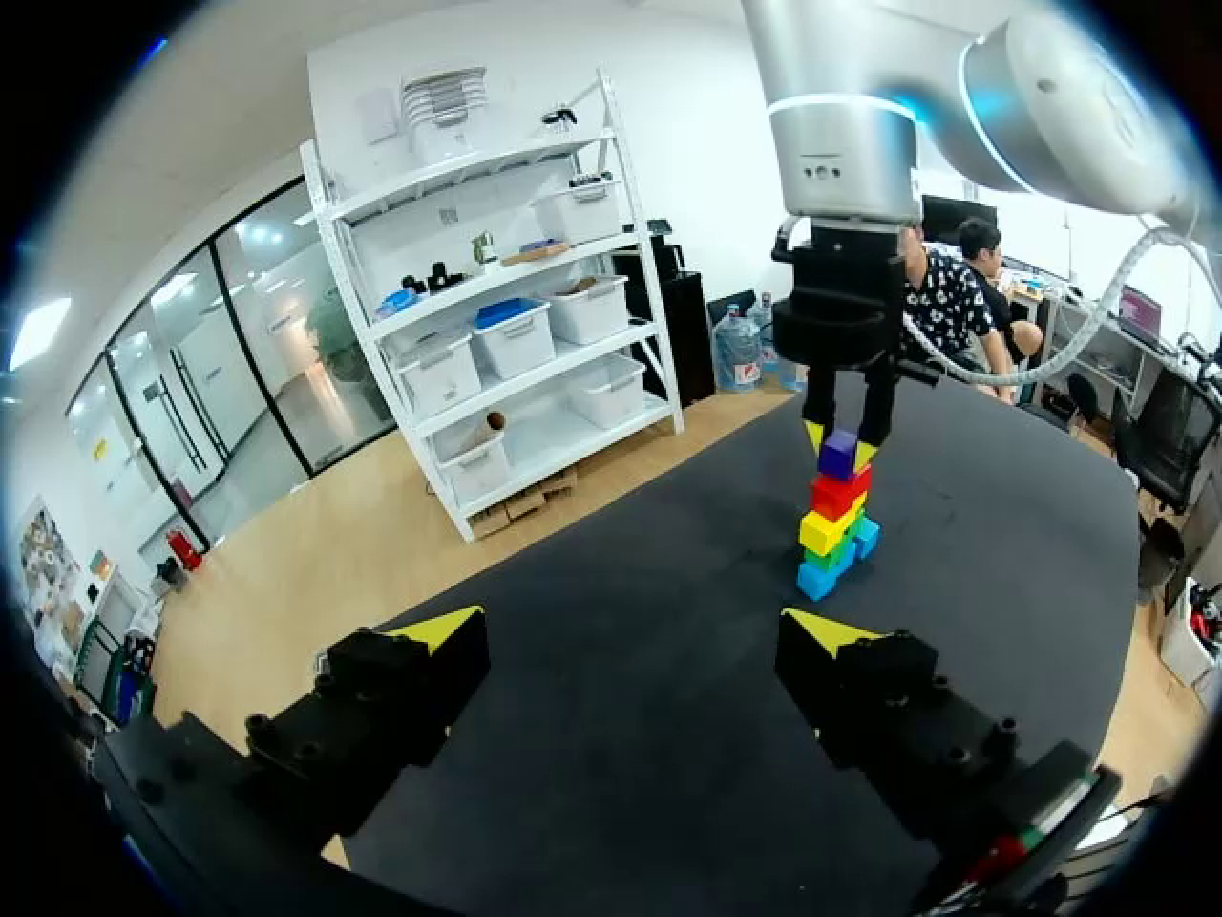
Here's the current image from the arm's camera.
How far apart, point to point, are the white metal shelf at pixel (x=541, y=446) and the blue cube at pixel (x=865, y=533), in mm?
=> As the crow flies, the white metal shelf at pixel (x=541, y=446) to the blue cube at pixel (x=865, y=533) is 1543 mm.
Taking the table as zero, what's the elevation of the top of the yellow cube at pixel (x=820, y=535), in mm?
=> The top of the yellow cube at pixel (x=820, y=535) is 87 mm above the table.
